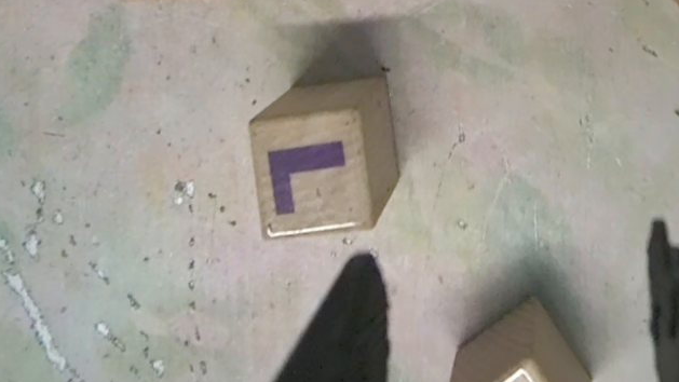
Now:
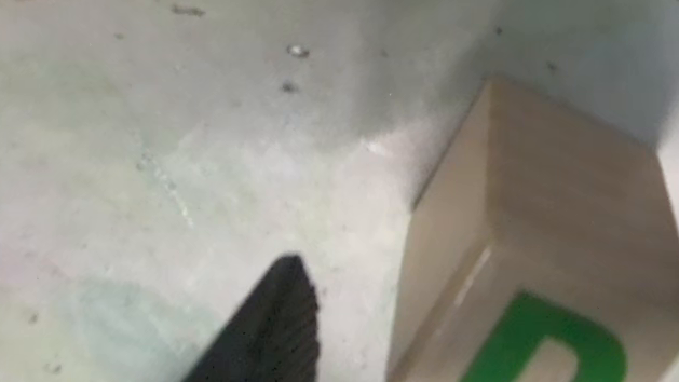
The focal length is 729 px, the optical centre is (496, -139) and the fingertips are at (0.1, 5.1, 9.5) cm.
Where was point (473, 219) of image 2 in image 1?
out of view
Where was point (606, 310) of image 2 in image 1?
out of view
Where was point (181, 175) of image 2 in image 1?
[599, 136]
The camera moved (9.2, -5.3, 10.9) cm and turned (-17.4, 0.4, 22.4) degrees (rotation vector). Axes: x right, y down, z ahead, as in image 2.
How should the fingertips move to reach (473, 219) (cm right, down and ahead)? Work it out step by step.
In image 1: out of view, so can't triangulate
Depth by eye ≈ 8.8 cm
Right of the camera ≈ -0.3 cm
Down from the camera ≈ 4.0 cm
From the fingertips = (right, down, depth) - fingertips = (-0.3, 4.0, 8.8) - (0.1, 5.1, 9.5) = (-0.4, -1.1, -0.7) cm
If I closed now, would that point be between the fingertips? maybe
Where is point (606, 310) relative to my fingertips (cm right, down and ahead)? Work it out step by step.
In image 1: out of view, so can't triangulate
Depth by eye ≈ 8.5 cm
Right of the camera ≈ 1.3 cm
Down from the camera ≈ 4.9 cm
From the fingertips = (right, down, depth) - fingertips = (1.3, 4.9, 8.5) - (0.1, 5.1, 9.5) = (1.2, -0.2, -1.0) cm
If I closed now, would that point be between the fingertips? yes
